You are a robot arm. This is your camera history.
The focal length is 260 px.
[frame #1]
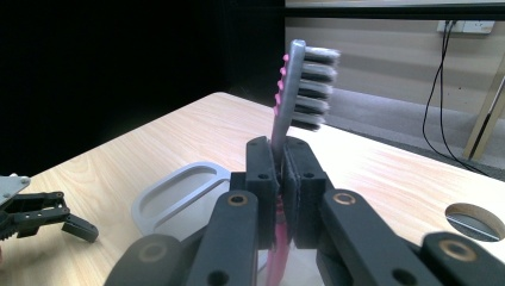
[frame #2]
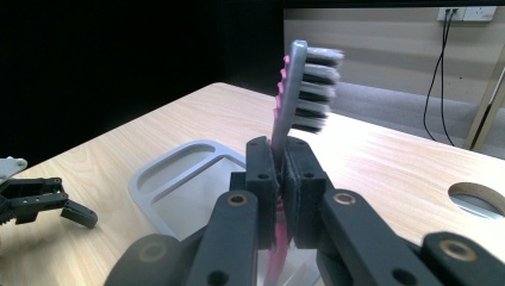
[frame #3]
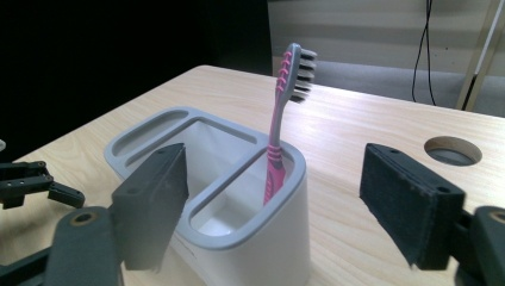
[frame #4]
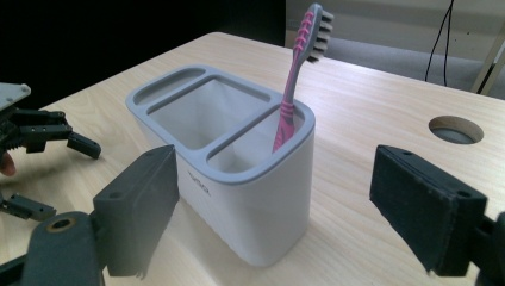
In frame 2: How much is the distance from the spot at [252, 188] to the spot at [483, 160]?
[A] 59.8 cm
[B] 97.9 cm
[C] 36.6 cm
[C]
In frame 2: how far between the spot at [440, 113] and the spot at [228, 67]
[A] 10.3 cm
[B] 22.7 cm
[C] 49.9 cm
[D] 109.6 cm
[D]
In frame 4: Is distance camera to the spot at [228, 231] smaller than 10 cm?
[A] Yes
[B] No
[B]
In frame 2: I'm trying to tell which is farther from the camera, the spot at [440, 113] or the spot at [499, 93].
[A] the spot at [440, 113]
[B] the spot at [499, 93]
[A]
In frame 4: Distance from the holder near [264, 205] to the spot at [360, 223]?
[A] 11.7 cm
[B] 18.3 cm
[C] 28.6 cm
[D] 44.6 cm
[A]
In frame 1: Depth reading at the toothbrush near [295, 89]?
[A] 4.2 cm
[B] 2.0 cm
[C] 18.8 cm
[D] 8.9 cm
[D]
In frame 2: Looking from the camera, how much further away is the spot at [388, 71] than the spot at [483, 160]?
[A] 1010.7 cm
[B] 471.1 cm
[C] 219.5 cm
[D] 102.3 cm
[D]
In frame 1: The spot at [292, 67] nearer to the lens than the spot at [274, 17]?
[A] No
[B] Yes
[B]
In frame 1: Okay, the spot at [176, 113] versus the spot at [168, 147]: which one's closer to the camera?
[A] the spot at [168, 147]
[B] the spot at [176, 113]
[A]
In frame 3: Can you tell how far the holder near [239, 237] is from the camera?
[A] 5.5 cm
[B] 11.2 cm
[B]
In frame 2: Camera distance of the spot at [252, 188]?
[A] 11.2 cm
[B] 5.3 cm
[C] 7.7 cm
[C]
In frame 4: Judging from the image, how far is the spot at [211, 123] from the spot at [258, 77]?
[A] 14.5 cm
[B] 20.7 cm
[B]
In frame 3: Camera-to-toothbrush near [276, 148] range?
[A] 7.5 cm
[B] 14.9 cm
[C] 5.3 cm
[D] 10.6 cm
[B]
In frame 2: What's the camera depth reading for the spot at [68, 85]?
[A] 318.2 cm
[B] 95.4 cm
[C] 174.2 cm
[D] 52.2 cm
[B]
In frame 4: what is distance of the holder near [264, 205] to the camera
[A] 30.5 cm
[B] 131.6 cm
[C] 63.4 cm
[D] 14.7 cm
[D]
